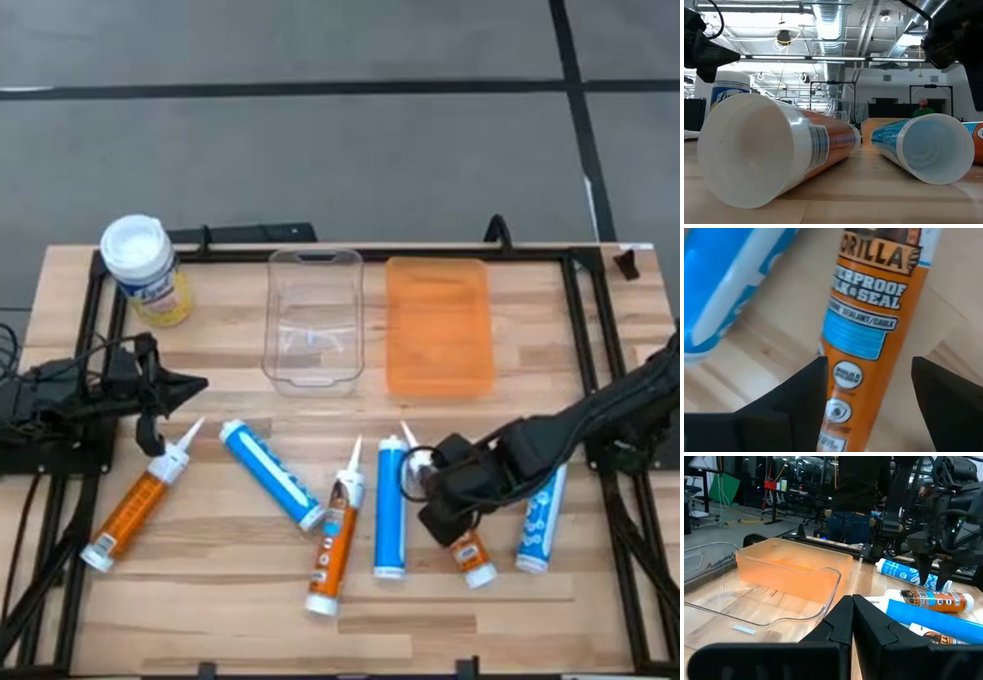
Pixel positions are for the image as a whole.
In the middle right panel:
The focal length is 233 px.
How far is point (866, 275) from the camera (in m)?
0.11
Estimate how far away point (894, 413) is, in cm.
18.5
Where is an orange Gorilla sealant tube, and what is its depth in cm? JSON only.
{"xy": [864, 317], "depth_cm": 11.4}
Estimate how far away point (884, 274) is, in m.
0.11
